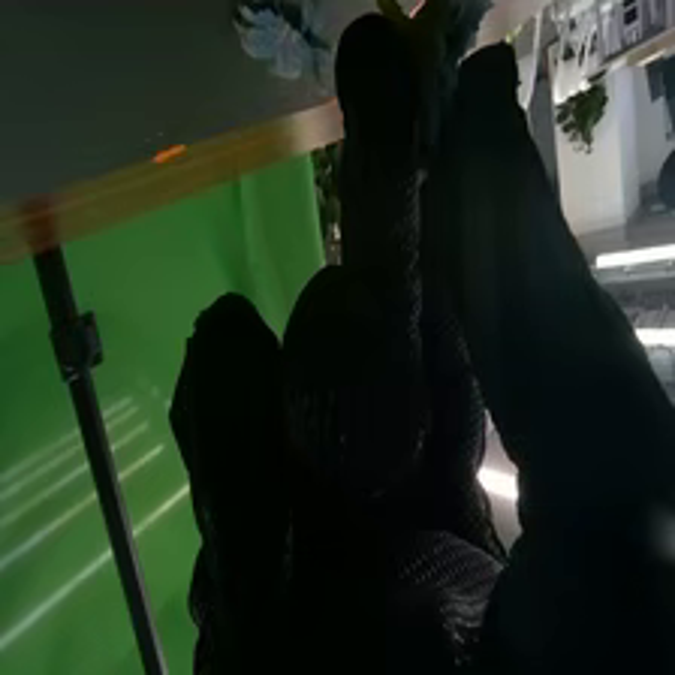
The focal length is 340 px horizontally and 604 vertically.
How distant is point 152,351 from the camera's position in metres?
1.135

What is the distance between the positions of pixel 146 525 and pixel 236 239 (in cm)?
64.8

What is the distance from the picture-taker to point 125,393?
3.578 feet

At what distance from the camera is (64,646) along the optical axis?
39.36 inches

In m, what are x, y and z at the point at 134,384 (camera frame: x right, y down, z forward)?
(-0.674, 0.090, 1.104)

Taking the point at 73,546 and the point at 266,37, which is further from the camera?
the point at 73,546

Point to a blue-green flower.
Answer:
[444,31]

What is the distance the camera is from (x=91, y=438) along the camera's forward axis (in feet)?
1.129

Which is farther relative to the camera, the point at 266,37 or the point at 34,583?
the point at 34,583

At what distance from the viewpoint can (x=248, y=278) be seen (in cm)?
135.5

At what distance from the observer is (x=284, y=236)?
4.610 feet

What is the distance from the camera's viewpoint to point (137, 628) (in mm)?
363

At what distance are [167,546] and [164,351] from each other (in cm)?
38.4

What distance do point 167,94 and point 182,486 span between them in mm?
1180

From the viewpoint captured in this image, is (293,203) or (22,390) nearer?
(22,390)

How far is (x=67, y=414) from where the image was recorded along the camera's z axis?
1009 mm

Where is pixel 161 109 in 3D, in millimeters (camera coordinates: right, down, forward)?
(-104, -74, 196)

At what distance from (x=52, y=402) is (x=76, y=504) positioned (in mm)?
186
